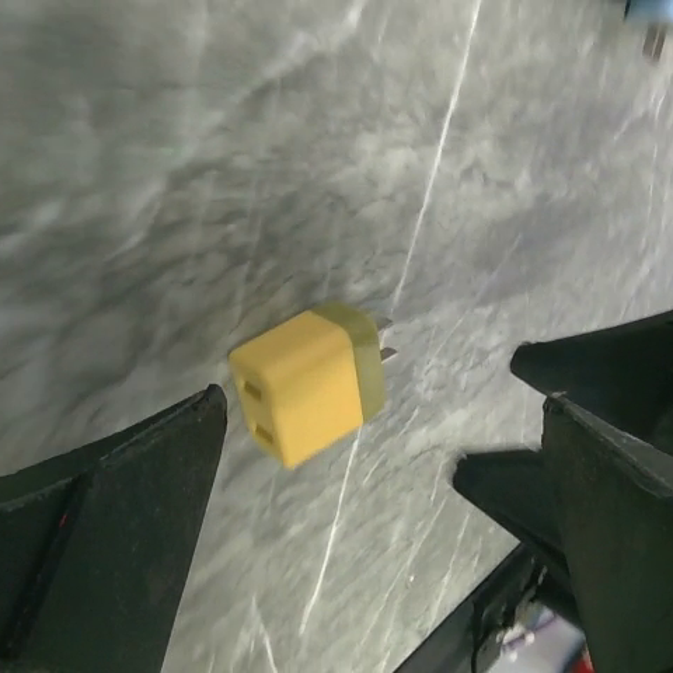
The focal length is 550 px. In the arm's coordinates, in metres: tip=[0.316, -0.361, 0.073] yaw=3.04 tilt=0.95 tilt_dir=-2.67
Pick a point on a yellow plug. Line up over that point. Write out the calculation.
Yellow plug: at (309, 377)
Spot straight below the gripper: (303, 367)
Gap right in the picture ≈ 0.000 m
Gap up in the picture ≈ -0.004 m
Picture right, in the arm's axes = (cos(yaw), sin(yaw)) = (cos(3.04), sin(3.04)) = (-0.995, 0.101)
Picture up, in the arm's axes = (-sin(yaw), cos(yaw)) = (-0.101, -0.995)
Move = gap right × picture right + gap up × picture up = 0.000 × (-0.995, 0.101) + (-0.004) × (-0.101, -0.995) = (0.000, 0.004) m
Target = tip + move = (0.316, -0.361) + (0.000, 0.004) = (0.316, -0.357) m
Distance to move = √(0.000² + 0.004²) = 0.004 m
Already lined up (within 0.02 m)? 0.004 < 0.02, so yes
